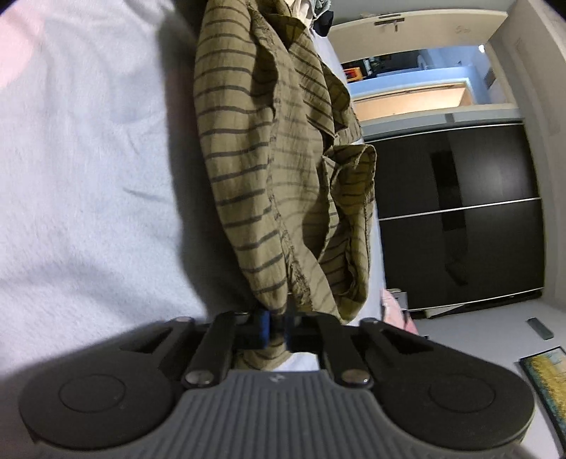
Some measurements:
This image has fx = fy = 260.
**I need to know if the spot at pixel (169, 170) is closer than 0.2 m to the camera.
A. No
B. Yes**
B

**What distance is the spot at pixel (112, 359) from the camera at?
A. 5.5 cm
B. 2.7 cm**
A

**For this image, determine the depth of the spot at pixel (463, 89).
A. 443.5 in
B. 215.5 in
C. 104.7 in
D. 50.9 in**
C

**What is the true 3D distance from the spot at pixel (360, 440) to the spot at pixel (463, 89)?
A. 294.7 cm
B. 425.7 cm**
B

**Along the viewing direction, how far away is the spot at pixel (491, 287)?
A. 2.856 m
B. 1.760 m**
B

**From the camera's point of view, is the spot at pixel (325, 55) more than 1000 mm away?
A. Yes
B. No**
B

